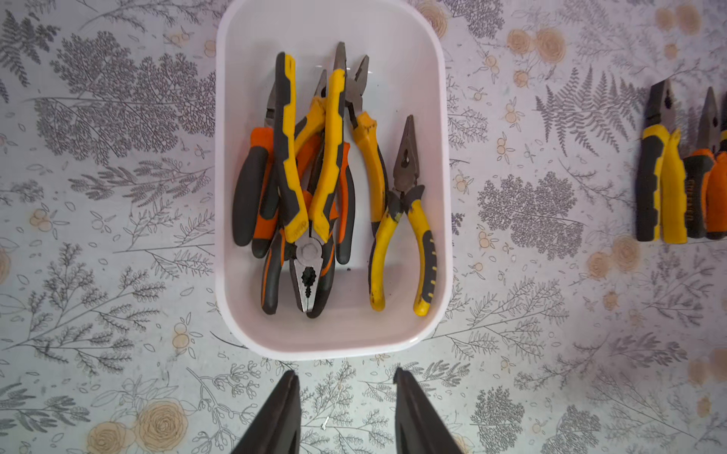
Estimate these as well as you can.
Vertically, in the tool's frame, how far is it from the tool tip's line to the pliers at 405,201 in cm? No need to be exact.
=> Move 2 centimeters up.
gripper has to go right for the pliers at 405,201?
=> yes
how far away is the pliers at 405,201 from the camera in this shot
Answer in cm. No need to be exact.
=> Close to 21 centimeters.
